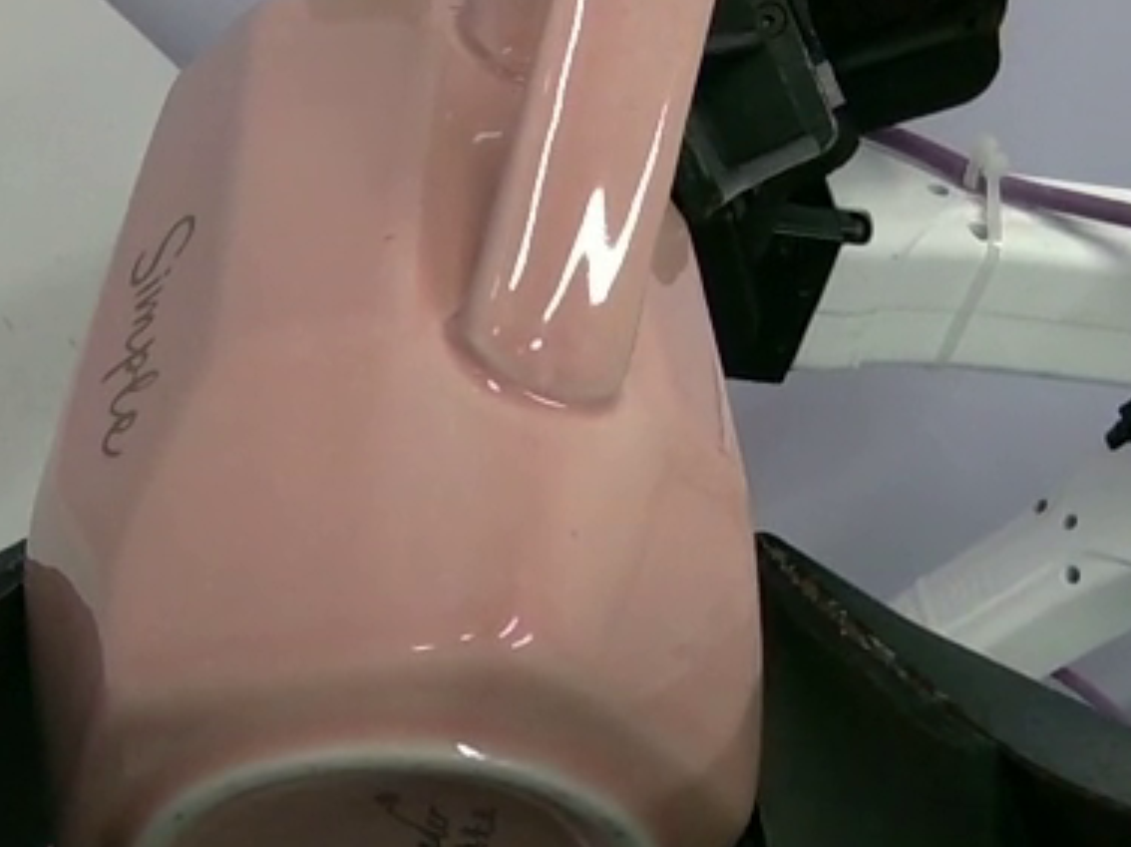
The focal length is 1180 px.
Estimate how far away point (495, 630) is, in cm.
9.1
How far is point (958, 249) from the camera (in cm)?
34.3
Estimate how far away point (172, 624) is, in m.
0.093
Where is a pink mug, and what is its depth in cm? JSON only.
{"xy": [393, 591], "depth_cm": 9.1}
